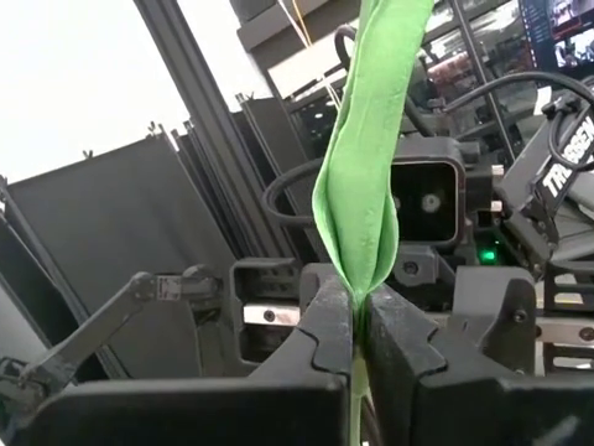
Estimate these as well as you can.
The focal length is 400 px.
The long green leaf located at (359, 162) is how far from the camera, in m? ~0.092 m.
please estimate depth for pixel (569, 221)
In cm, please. ~92.7 cm.
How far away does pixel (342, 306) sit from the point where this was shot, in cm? ~8.4 cm.
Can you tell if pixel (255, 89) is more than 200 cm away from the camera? Yes.
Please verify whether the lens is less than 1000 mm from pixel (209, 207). No.
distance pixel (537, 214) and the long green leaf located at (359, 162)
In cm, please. ~26.5 cm.
